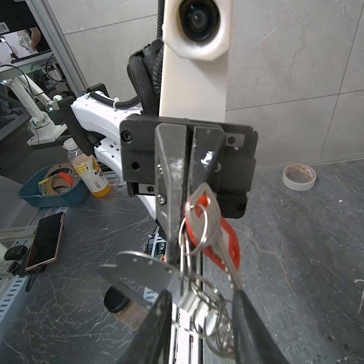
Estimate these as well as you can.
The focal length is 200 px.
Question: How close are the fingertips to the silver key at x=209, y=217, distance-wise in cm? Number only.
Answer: 3.5

